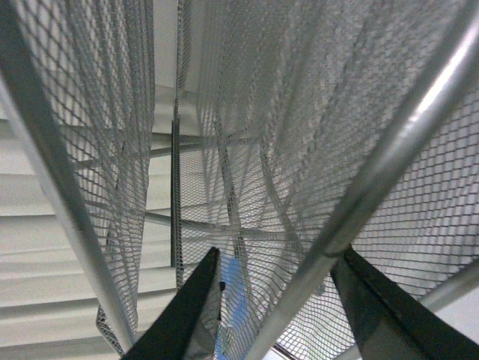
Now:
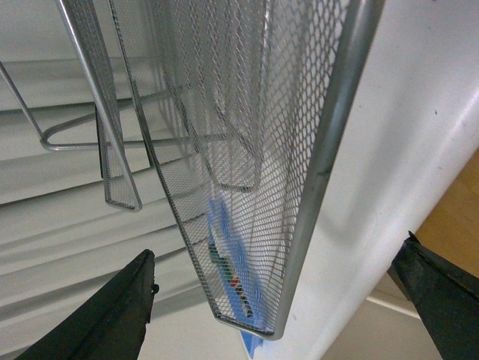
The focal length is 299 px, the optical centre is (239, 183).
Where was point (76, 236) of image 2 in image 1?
[69, 259]
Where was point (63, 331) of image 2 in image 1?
on the gripper
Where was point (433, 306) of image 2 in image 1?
on the gripper
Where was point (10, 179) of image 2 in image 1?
[7, 193]
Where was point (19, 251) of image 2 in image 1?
[0, 263]
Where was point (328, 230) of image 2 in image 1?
out of view
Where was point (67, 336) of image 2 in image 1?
on the gripper
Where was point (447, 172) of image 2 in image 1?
out of view
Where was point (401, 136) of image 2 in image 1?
out of view
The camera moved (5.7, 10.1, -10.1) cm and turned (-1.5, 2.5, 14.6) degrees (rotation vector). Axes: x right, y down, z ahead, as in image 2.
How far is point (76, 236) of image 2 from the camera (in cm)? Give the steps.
Same point in image 1: (69, 259)
Lens distortion: small
Without the rotation = (69, 259) rotated by (1.5, -2.5, -14.6) degrees = (77, 295)
Disparity in y = 295 - 236 = 59 px
Pixels from centre = 295 - 183 = 112 px
Depth = (focal length * move down - pixels from centre * move ahead) / disparity = (299 * 10.1 - 112 * (-10.1)) / 59 = (3019.9 - (-1131.2)) / 59 = 4151.1 / 59 = 70.4 cm
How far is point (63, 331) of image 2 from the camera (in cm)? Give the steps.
Same point in image 1: it moves with the camera, so can't triangulate
Depth by eye: about 6.8 cm
